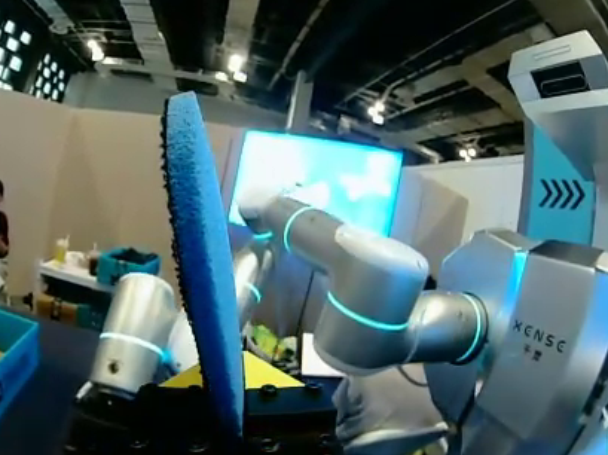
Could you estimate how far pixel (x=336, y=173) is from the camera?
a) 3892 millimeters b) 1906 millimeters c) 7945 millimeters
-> b)
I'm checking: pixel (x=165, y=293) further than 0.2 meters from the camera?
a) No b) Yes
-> b)
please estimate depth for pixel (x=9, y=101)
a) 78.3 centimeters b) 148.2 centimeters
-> b)
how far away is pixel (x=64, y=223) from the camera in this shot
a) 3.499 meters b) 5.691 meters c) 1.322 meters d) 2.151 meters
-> d)
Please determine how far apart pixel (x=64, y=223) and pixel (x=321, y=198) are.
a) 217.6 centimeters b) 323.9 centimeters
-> a)
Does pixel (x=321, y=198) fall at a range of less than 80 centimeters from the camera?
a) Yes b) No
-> b)
